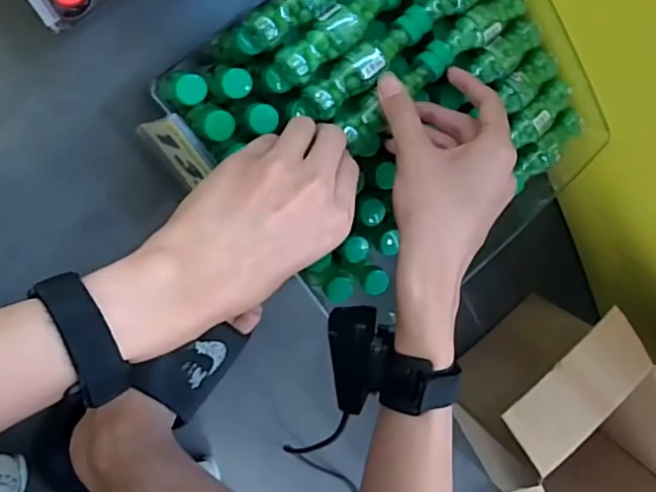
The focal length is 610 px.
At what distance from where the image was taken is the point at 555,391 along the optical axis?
49.8cm

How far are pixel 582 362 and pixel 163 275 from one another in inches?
15.16

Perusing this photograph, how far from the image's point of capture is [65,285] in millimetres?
268

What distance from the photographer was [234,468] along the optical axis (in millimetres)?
587

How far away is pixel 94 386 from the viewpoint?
25.9 centimetres

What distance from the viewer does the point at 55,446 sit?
486 mm

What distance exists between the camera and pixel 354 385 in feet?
1.335

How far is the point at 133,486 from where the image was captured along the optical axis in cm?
35.2

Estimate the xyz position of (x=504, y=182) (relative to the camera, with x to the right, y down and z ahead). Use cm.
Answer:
(11.3, -4.1, 37.6)

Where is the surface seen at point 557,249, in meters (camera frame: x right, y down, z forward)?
(0.277, 0.000, 0.694)

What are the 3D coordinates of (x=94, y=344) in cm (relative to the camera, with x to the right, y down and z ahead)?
(-10.5, 4.4, 25.8)

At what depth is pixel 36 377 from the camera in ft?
0.800

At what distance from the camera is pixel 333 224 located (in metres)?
0.337

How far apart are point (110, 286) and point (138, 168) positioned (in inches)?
9.26
